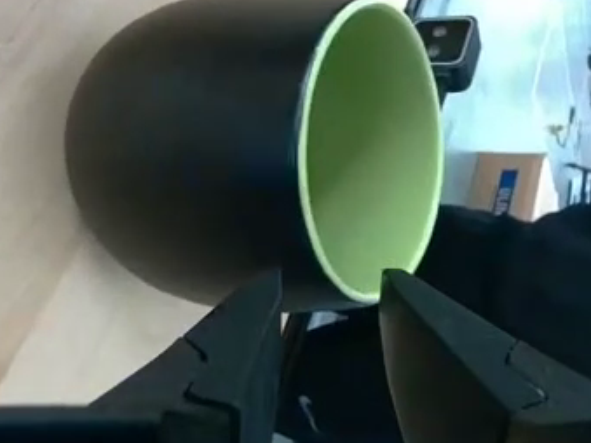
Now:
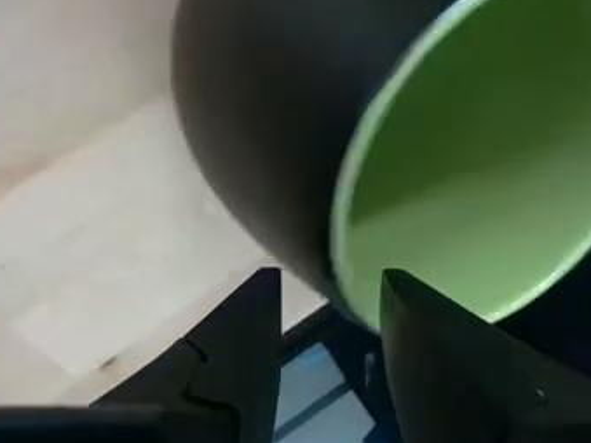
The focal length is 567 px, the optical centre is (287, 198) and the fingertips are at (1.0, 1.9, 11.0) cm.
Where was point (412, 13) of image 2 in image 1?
[281, 92]
